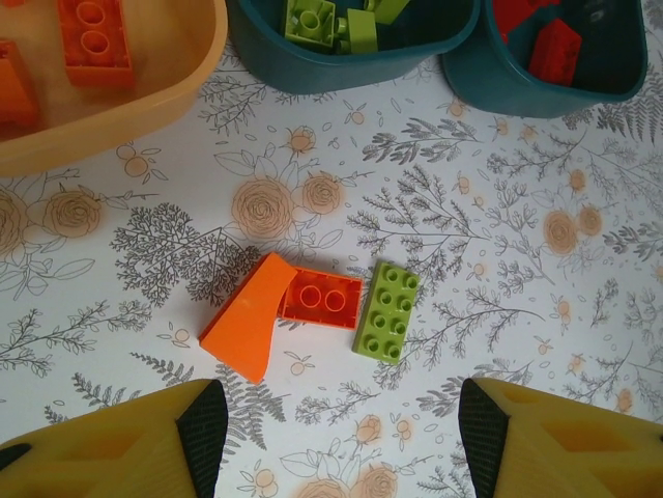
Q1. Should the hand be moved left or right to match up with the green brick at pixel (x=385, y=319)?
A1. right

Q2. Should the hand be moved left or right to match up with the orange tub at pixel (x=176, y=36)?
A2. left

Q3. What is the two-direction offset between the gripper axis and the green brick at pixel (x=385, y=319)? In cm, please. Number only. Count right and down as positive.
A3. 3.1, 8.6

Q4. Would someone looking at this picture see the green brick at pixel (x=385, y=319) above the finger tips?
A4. yes

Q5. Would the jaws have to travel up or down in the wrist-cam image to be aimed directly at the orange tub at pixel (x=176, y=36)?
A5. up

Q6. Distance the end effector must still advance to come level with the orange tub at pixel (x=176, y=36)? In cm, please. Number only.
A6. 20.7

